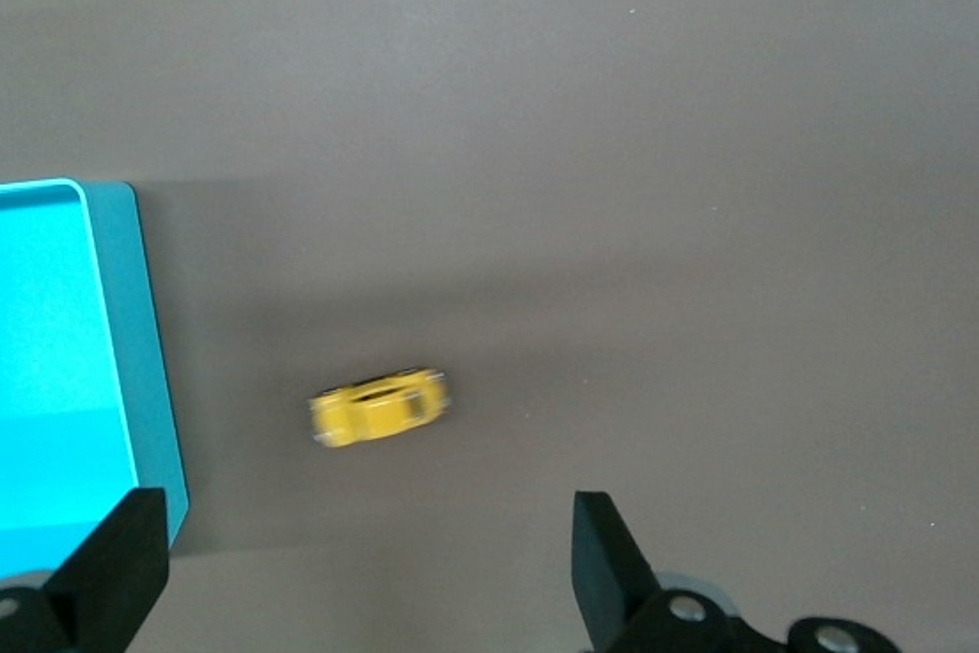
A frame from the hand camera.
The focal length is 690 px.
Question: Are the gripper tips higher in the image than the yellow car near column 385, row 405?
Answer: no

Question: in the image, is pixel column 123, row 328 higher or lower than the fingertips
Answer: higher

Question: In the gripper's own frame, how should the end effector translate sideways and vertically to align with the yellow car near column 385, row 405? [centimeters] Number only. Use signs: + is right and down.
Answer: -1.5, 10.2

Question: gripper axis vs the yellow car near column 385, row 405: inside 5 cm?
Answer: no

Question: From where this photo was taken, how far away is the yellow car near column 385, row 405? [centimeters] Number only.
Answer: 55.4

